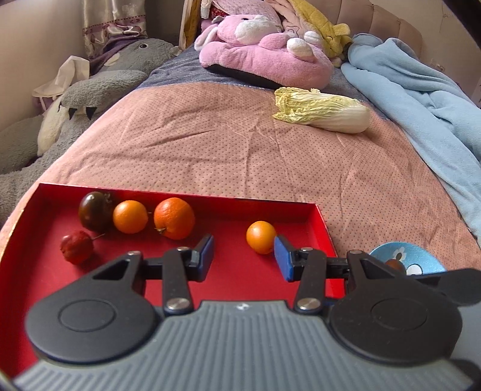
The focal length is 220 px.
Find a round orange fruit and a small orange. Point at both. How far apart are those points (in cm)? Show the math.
Round orange fruit: pixel (261, 234), depth ≈ 20.8 cm
Small orange: pixel (131, 217), depth ≈ 19.2 cm
Gap across the image ≈ 12.4 cm
Depth gap = 20.8 - 19.2 = 1.6 cm
Total distance = sqrt(gap across the image^2 + depth gap^2) = sqrt(12.4^2 + 1.6^2) = 12.5 cm
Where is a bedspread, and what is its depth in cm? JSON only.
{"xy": [214, 139], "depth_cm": 33.7}
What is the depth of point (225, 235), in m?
0.226
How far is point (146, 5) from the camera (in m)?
1.173
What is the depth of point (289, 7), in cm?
90.7
